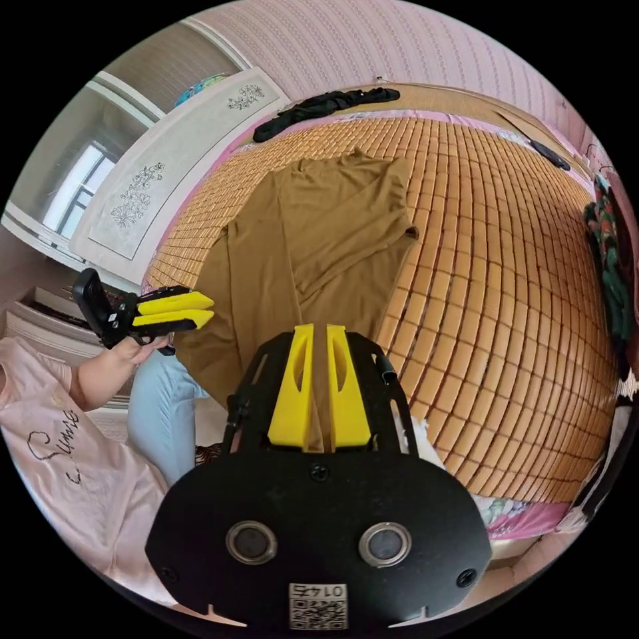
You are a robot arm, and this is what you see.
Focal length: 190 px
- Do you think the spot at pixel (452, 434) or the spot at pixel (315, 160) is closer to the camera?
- Pretty sure it's the spot at pixel (452, 434).
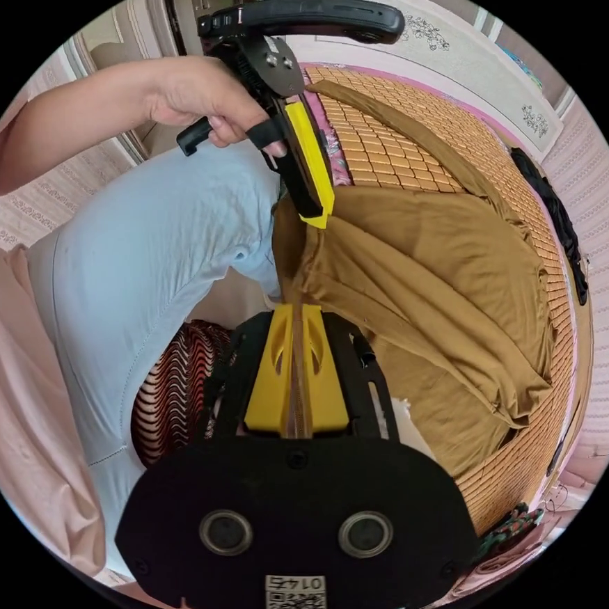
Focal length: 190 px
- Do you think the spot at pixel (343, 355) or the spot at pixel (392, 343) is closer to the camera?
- Pretty sure it's the spot at pixel (343, 355).
